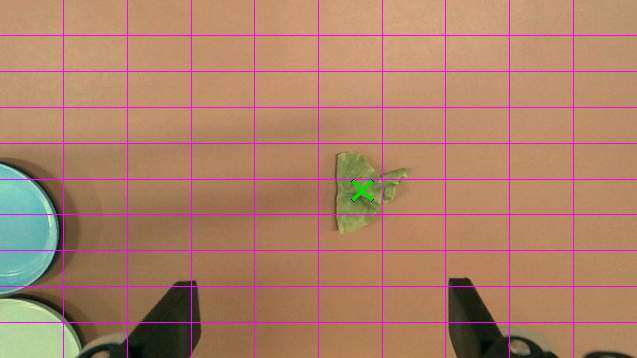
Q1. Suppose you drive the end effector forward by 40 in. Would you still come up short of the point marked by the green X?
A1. no

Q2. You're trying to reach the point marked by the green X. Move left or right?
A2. My answer: right.

